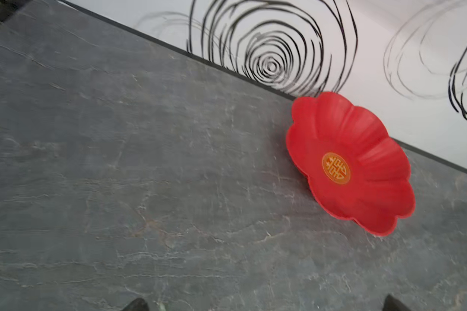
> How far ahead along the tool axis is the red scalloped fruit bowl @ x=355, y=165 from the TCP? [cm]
37 cm
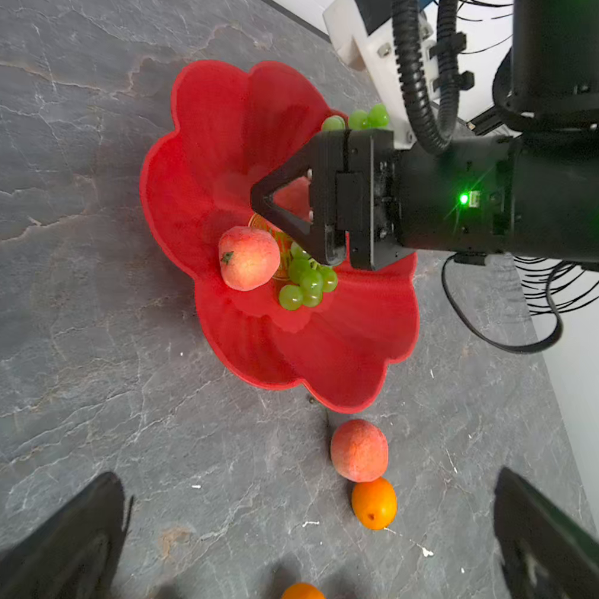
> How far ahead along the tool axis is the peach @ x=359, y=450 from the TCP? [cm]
13 cm
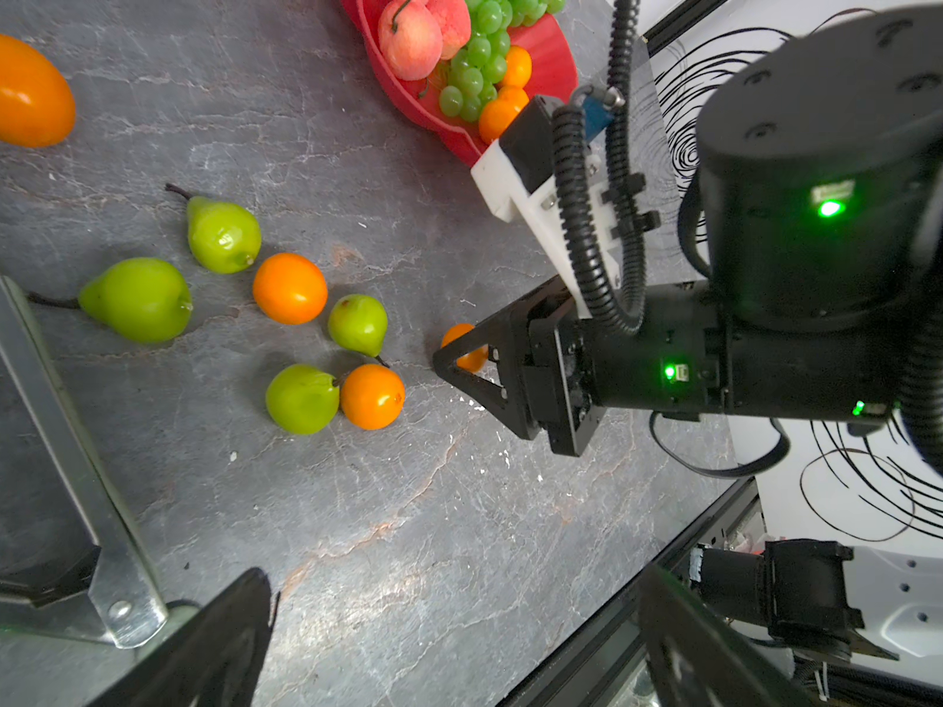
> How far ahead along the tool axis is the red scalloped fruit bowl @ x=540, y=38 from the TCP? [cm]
38 cm
